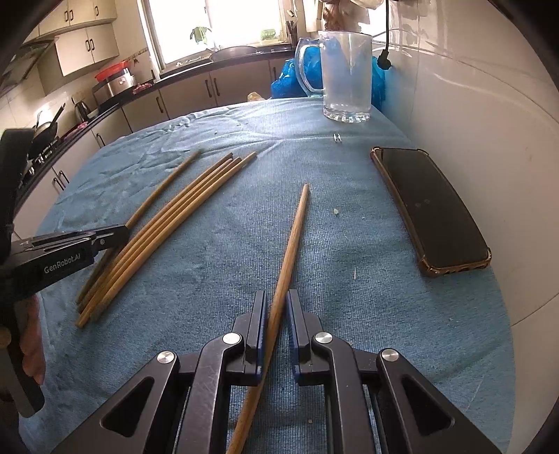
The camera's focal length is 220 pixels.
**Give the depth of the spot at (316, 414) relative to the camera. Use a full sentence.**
The distance between the lens and the spot at (316, 414) is 8.6 centimetres.

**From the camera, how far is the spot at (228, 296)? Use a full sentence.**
Measured from the camera, the spot at (228, 296) is 13.6 centimetres away.

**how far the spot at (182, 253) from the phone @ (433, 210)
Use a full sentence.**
From the spot at (182, 253) to the phone @ (433, 210) it is 21.8 centimetres.

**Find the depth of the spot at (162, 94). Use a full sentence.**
In this image, the depth of the spot at (162, 94) is roughly 102.9 centimetres.

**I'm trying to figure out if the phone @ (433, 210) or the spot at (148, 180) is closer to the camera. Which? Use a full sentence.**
Looking at the phone @ (433, 210) and the spot at (148, 180), what sits nearer the lens is the phone @ (433, 210).

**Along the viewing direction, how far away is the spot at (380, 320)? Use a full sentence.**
The spot at (380, 320) appears at a camera distance of 11.4 centimetres.

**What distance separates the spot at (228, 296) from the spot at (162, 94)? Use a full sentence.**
The distance of the spot at (228, 296) from the spot at (162, 94) is about 152.6 centimetres.

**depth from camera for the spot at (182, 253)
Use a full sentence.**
The range from the camera to the spot at (182, 253) is 16.3 centimetres.

